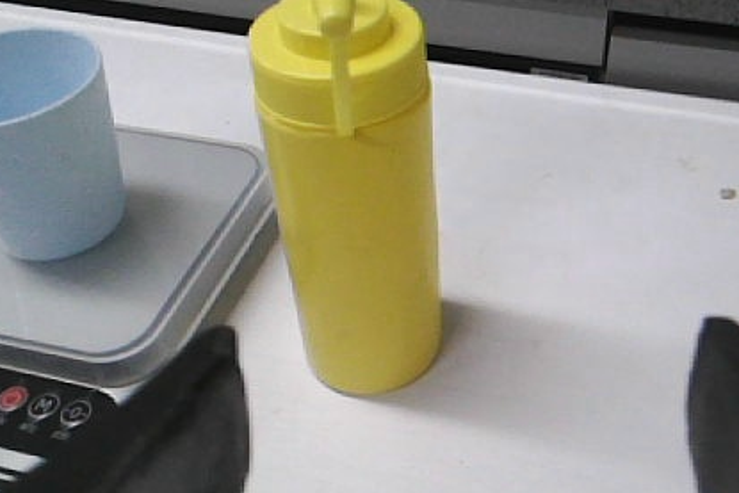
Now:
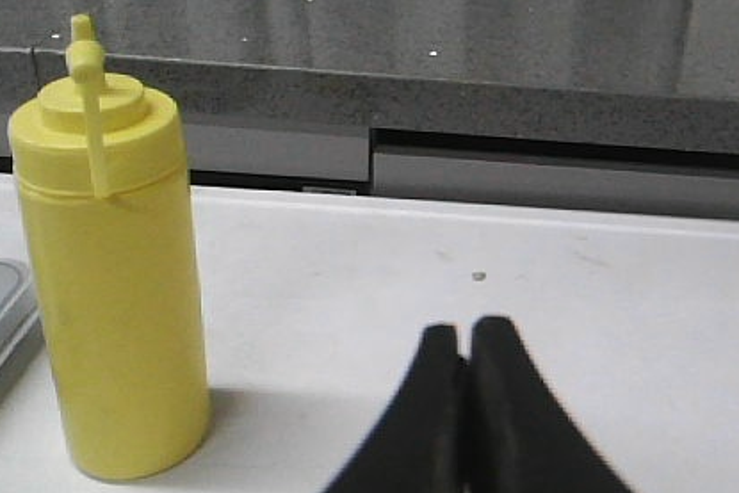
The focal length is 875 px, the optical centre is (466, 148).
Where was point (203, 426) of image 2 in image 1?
[436, 343]
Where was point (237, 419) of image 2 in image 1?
[469, 337]
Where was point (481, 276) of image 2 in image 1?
[731, 194]
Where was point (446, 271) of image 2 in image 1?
[690, 182]
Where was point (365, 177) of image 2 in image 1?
[599, 61]
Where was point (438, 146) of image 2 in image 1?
[686, 31]
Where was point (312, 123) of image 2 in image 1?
[546, 0]
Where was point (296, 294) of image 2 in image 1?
[526, 197]
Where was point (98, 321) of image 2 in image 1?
[339, 253]
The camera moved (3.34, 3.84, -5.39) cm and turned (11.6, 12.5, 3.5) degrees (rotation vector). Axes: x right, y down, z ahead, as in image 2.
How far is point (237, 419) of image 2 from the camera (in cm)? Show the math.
In image 1: (469, 337)
Lens distortion: small
With the camera's turn undone = (469, 337) rotated by (-11.6, -12.5, -3.5) degrees = (287, 547)
Disparity in y = 547 - 419 = 128 px
Pixels from centre = 547 - 148 = 399 px
Depth = (focal length * move down - pixels from centre * move ahead) / disparity = (875 * 3.84 - 399 * (-5.39)) / 128 = (3360 - (-2150.61)) / 128 = 5510.61 / 128 = 43.1 cm
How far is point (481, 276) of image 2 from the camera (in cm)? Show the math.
In image 1: (731, 194)
Lens distortion: small
With the camera's turn undone = (731, 194) rotated by (-11.6, -12.5, -3.5) degrees = (544, 360)
Disparity in y = 360 - 276 = 84 px
Pixels from centre = 360 - 148 = 212 px
Depth = (focal length * move down - pixels from centre * move ahead) / disparity = (875 * 3.84 - 212 * (-5.39)) / 84 = (3360 - (-1142.68)) / 84 = 4502.68 / 84 = 53.6 cm
